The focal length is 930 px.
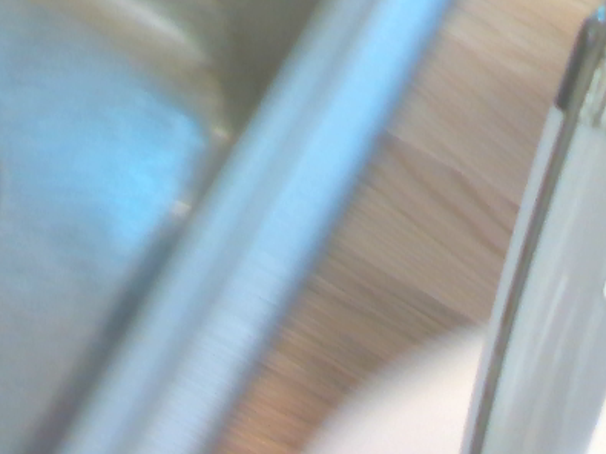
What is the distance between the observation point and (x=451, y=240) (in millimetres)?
345

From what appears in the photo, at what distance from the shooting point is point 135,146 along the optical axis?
540 millimetres

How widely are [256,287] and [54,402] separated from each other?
0.719 feet

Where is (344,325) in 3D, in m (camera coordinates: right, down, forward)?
(0.015, 0.035, 0.331)

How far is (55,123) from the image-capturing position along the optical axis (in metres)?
0.537

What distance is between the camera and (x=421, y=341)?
1.096 ft

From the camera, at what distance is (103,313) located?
0.512 metres

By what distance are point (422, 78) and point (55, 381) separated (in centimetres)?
26.6

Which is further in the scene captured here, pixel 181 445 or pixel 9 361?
pixel 9 361

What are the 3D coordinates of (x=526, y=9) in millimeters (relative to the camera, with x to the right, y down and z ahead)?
(89, -87, 375)

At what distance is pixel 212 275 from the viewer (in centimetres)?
32.4

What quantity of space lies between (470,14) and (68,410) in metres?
0.291

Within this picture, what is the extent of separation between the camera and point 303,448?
1.047 ft

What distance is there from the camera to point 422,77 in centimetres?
35.9

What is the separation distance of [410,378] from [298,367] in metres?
0.038

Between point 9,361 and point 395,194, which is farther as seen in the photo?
point 9,361

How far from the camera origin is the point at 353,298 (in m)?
0.334

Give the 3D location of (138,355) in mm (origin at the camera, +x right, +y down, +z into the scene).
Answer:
(-56, 43, 315)

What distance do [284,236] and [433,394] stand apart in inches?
2.90

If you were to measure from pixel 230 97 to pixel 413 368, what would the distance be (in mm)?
256
